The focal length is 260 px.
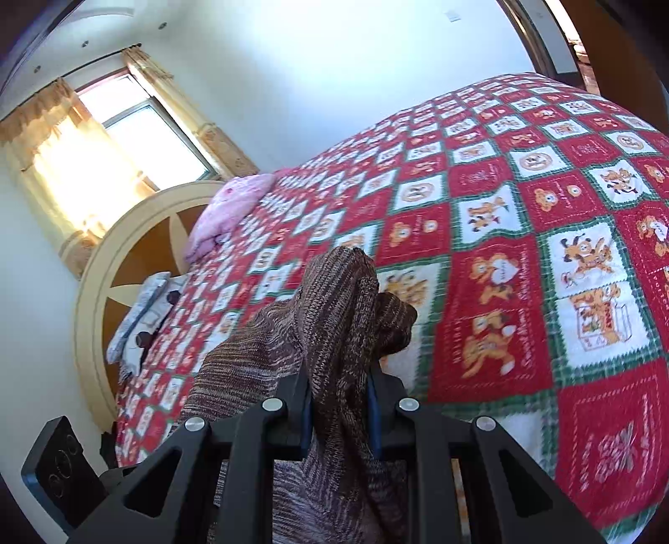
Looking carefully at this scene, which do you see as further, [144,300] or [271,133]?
[271,133]

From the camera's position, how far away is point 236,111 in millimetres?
1786

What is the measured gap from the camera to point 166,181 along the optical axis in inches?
53.36

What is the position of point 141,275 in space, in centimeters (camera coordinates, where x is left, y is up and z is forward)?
(106.8, 6.6, 110.2)

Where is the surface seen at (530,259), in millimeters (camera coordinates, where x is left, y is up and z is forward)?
(-166, 24, 174)

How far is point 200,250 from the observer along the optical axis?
1207 mm

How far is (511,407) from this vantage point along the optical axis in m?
0.12

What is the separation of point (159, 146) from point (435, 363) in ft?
6.89

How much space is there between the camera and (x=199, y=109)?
1.46m

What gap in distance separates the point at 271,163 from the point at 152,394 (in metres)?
2.07

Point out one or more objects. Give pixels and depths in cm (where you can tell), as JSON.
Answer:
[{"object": "knit garment", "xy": [339, 318], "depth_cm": 10.2}, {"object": "patterned pillow", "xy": [142, 318], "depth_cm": 83.6}, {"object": "pink pillow", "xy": [230, 209], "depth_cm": 116.6}, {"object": "round headboard", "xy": [105, 268]}, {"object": "bedspread", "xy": [523, 251], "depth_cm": 18.4}]

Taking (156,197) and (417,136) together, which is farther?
(156,197)

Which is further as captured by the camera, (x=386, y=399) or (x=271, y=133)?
(x=271, y=133)

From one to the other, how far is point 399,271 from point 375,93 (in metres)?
1.92

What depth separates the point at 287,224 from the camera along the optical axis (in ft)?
2.14

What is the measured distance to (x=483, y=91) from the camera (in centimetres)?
54.5

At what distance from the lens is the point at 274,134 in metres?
1.92

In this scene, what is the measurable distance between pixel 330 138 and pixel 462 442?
222.6cm
